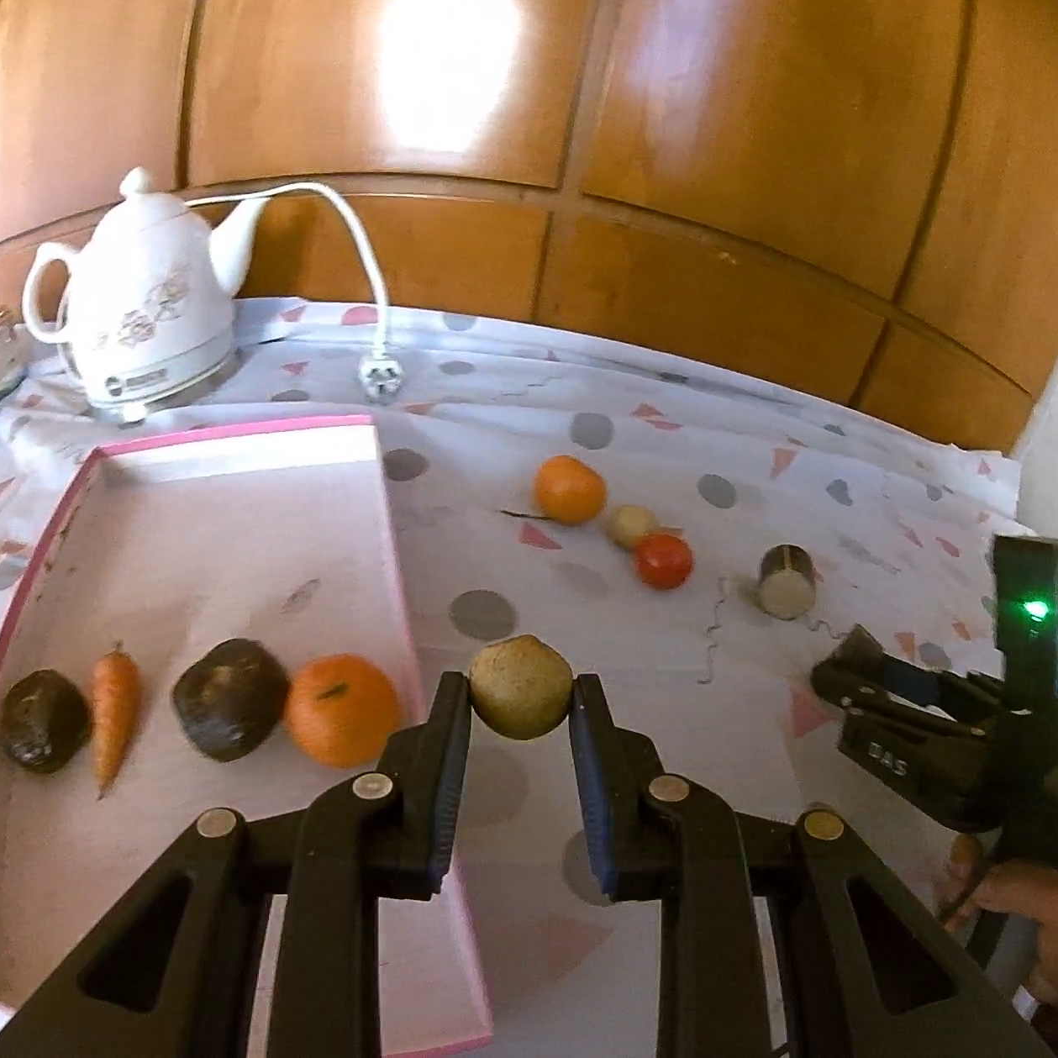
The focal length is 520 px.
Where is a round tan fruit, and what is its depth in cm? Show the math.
Location: (522, 685)
Edges: (509, 639), (536, 738)
Apparent size = √((536 - 509)² + (738 - 639)²) = 103 px
Actual size ≈ 2.4 cm
Distance = focal length × actual size / apparent size = 520 × 2.4 / 103 = 12.1 cm
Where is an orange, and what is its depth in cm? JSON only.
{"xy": [343, 710], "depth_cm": 14.9}
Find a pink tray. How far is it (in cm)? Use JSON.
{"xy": [311, 540], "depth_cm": 24.4}
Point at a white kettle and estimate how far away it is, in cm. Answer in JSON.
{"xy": [148, 302], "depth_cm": 26.6}
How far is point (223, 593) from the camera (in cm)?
21.1
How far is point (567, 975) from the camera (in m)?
0.124
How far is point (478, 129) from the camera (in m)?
0.335
